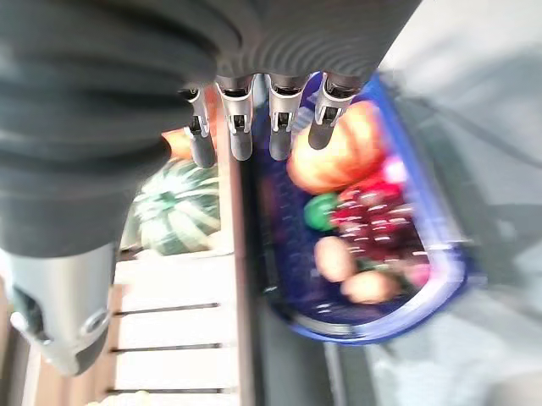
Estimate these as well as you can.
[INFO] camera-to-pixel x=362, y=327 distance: 36 cm
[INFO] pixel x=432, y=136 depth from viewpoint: 68 cm
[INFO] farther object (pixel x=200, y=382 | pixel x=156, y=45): Pixel x=200, y=382
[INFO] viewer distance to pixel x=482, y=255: 56 cm
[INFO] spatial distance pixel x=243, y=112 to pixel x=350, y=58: 8 cm
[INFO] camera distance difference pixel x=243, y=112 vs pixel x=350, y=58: 7 cm
